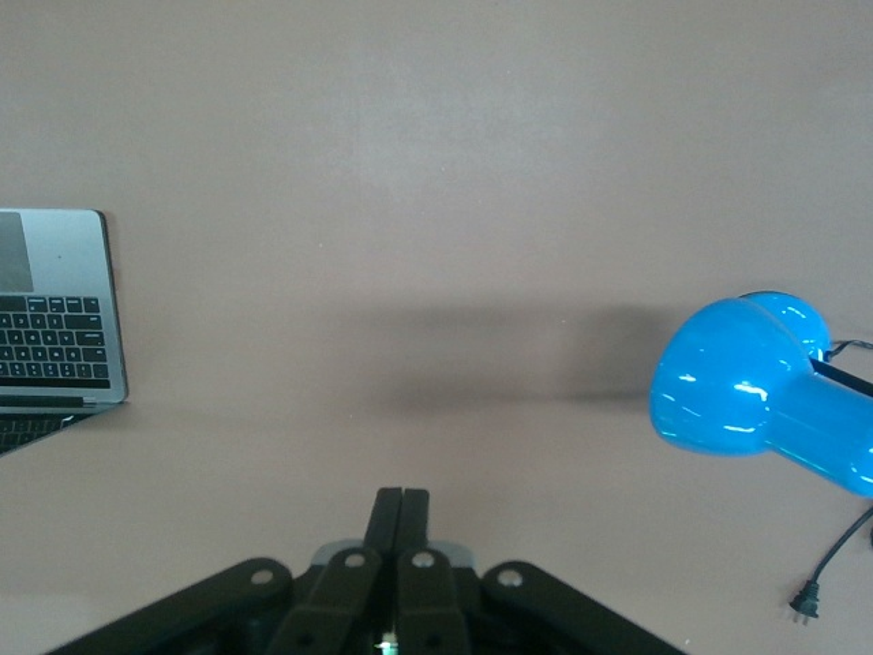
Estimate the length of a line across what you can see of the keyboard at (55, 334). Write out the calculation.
Physical size ≈ 10.3 cm
Opposite edges: (55, 296), (55, 386)
Apparent size = 386 - 296 = 90 px
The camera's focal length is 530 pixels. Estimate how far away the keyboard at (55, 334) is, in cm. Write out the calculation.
Distance from the camera = focal length × physical size / apparent size = 530 × 10.3 / 90 = 60.7 cm
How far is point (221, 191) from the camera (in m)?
0.542
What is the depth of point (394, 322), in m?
0.570
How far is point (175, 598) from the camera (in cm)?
10.2
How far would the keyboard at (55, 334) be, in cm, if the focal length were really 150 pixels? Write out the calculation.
Distance from the camera = focal length × physical size / apparent size = 150 × 10.3 / 90 = 17.2 cm
